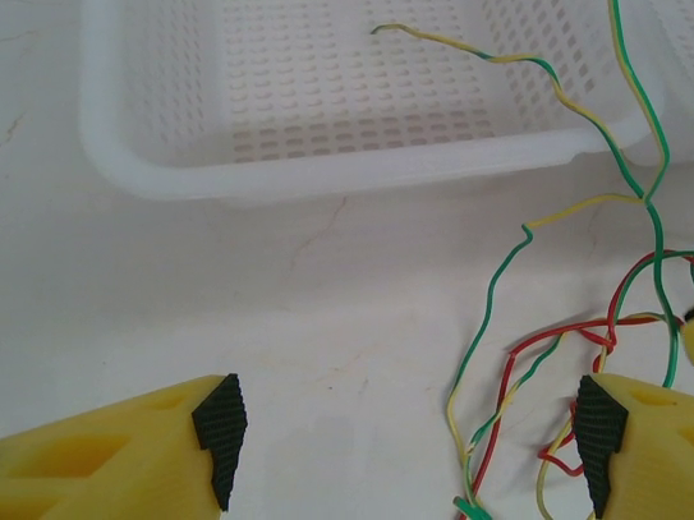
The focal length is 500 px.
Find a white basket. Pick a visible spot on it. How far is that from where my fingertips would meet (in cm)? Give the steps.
Where the fingertips would meet: at (407, 399), depth ≈ 9.4 cm
White basket: at (238, 78), depth ≈ 33.0 cm
Forward = object depth − fingertip depth = 33.0 − 9.4 = 23.6 cm
Right of the fingertips ≈ -10.8 cm
Down from the fingertips ≈ -12.3 cm
Distance = √(forward² + right² + down²) = √(23.6² + (-10.8)² + (-12.3)²) = 28.7 cm
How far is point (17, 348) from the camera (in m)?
0.254
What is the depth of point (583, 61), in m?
0.282
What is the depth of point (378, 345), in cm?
28.0
